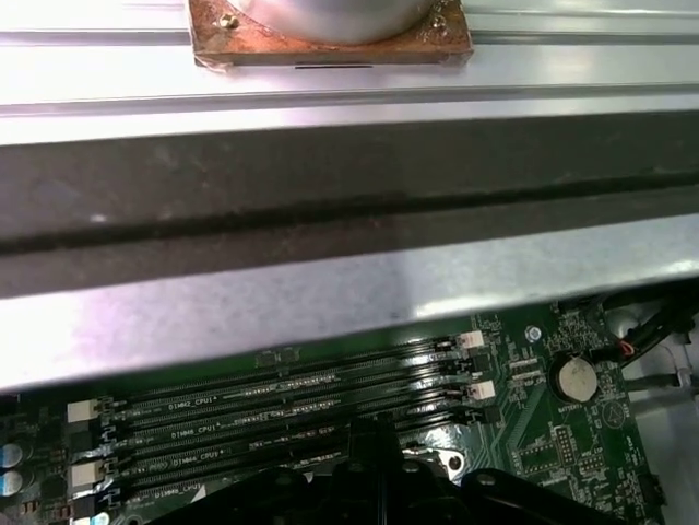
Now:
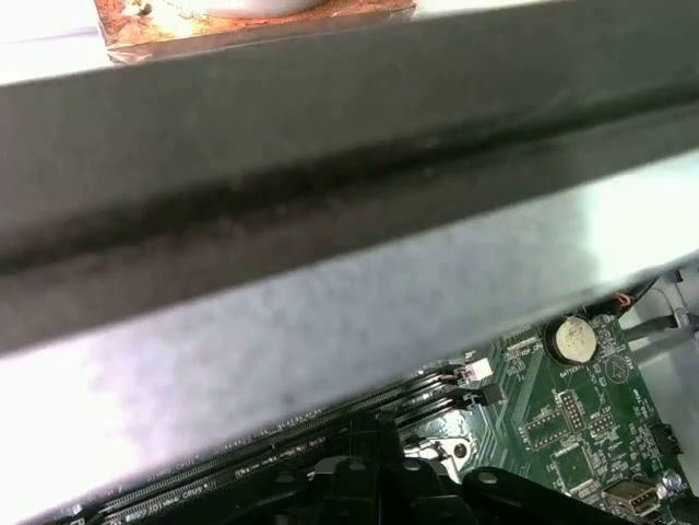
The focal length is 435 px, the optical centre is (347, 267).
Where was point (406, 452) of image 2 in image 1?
[405, 454]
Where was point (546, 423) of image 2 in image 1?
[538, 453]
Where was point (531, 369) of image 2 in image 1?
[532, 399]
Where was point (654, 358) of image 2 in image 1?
[652, 411]
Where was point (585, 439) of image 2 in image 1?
[574, 474]
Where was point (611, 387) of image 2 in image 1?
[605, 430]
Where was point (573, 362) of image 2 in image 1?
[573, 400]
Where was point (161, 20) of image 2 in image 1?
[245, 34]
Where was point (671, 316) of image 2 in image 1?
[674, 375]
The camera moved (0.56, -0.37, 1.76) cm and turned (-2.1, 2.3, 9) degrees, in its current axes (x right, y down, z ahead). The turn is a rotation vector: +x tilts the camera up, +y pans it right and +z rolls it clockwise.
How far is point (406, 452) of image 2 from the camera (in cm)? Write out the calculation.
In image 1: (405, 454)
Lens distortion: small
Corrected for the turn = (405, 454) rotated by (2.1, -2.3, -9) degrees = (413, 425)
Shift in y = 425 - 452 = -27 px
Pixels from centre = 425 - 267 = 158 px
Depth = (focal length × move down - pixels from centre × move ahead) / shift = (435 × (-0.37) - 158 × 1.76) / (-27) = (-160.95 - 278.08) / (-27) = -439.03 / (-27) = 16.3 cm
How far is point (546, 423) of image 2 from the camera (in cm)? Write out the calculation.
In image 1: (538, 453)
Lens distortion: small
Corrected for the turn = (538, 453) rotated by (2.1, -2.3, -9) degrees = (540, 402)
Shift in y = 402 - 423 = -21 px
Pixels from centre = 402 - 267 = 135 px
Depth = (focal length × move down - pixels from centre × move ahead) / shift = (435 × (-0.37) - 135 × 1.76) / (-21) = (-160.95 - 237.6) / (-21) = -398.55 / (-21) = 19.0 cm
